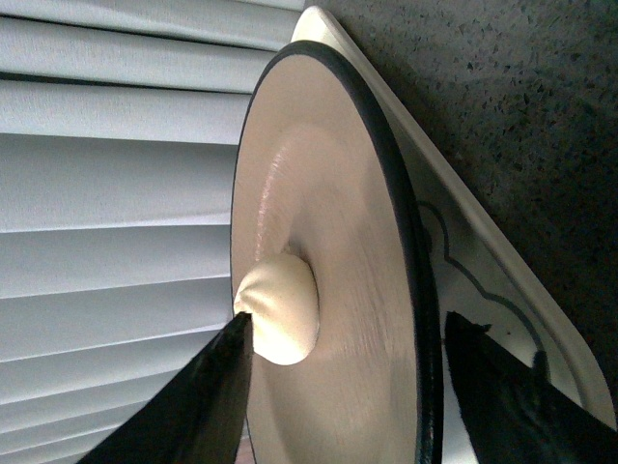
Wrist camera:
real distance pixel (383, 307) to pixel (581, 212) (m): 0.066
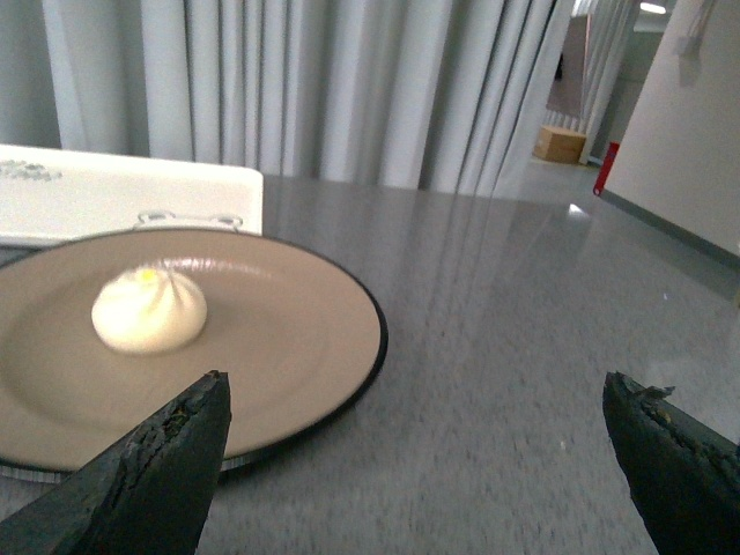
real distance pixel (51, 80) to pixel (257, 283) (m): 0.517
